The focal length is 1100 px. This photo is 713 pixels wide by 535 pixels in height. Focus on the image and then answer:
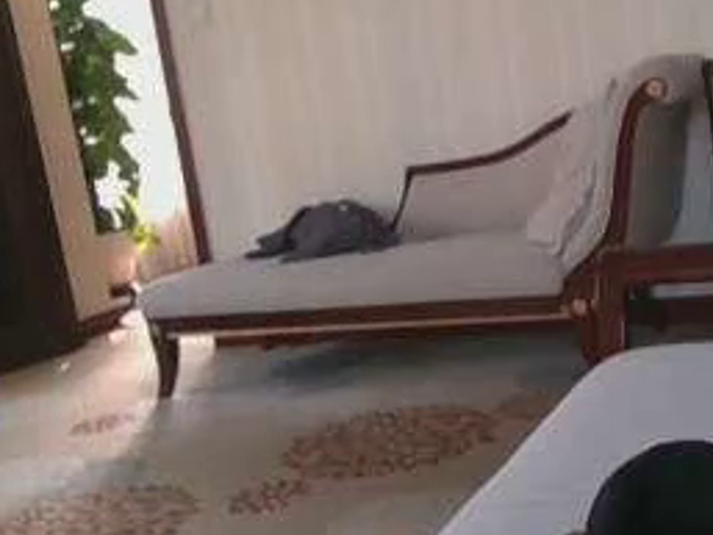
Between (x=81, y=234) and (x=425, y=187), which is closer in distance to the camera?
(x=425, y=187)

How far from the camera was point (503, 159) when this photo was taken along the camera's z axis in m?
3.747

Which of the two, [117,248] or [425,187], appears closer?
[425,187]

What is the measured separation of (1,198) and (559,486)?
13.161 feet

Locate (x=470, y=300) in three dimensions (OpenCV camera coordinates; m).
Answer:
(0.344, 0.101, 3.261)

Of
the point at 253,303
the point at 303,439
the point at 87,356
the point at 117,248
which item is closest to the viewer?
the point at 303,439

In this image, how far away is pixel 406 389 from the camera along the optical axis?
3365mm

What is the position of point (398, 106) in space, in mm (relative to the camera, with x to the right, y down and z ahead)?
(159, -578, 3995)

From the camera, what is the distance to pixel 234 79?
4.281 meters

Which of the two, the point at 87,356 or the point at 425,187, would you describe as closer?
the point at 425,187

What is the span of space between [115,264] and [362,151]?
1.859 metres

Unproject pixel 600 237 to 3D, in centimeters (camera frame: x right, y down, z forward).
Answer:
(68.1, -8.5, 299.2)

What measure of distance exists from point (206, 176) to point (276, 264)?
87.9 centimetres

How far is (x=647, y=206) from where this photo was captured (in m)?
3.033

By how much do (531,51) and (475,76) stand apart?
221mm

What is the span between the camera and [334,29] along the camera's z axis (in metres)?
4.053

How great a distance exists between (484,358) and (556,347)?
0.242 m

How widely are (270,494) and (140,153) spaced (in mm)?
2971

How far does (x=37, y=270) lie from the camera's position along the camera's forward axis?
15.884 feet

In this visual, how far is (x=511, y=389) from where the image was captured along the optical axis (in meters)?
3.159

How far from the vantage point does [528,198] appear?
3699 mm

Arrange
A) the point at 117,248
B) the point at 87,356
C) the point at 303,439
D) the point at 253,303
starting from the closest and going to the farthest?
the point at 303,439 < the point at 253,303 < the point at 87,356 < the point at 117,248

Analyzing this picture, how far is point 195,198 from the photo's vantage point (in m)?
4.468
